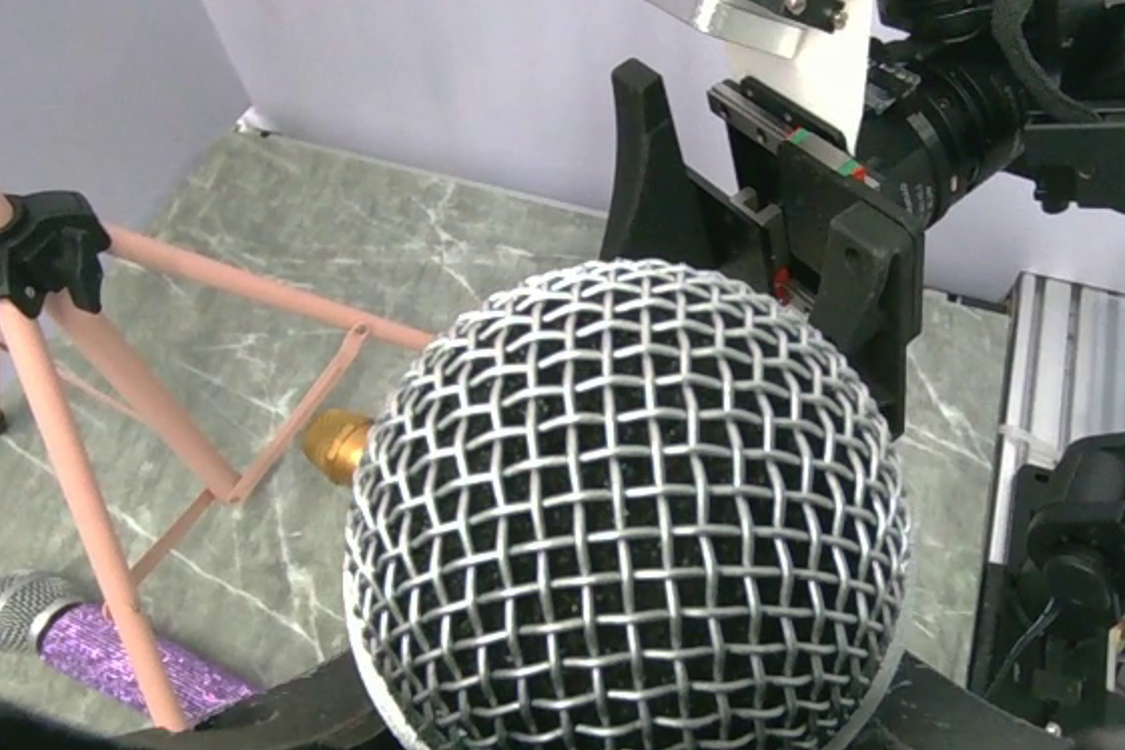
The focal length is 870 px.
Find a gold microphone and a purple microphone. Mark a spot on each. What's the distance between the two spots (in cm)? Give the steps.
Gold microphone: pixel (331, 442), depth: about 56.3 cm
Purple microphone: pixel (37, 616), depth: about 50.0 cm
Offset in the image plane: about 18.0 cm
Depth offset = 56.3 - 50.0 = 6.3 cm
Total distance = sqrt(offset in the image plane^2 + depth offset^2) = sqrt(18.0^2 + 6.3^2) = 19.1 cm
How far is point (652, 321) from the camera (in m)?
0.079
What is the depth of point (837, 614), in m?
0.080
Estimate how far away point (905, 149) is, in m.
0.299
